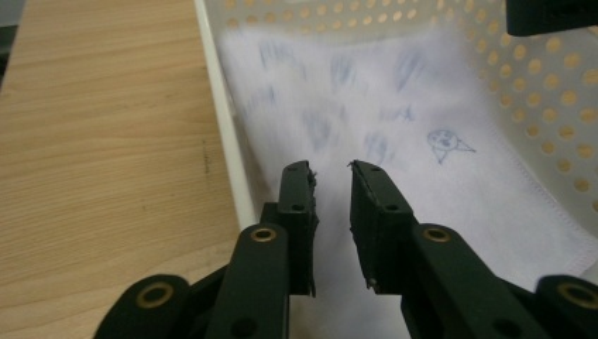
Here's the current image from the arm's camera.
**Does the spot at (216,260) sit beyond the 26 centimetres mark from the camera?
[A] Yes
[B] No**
[B]

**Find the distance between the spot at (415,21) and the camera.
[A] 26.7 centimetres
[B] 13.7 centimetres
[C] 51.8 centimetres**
[A]

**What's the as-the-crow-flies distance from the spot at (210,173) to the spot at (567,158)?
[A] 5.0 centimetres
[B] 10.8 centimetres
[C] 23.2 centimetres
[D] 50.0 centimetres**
[C]

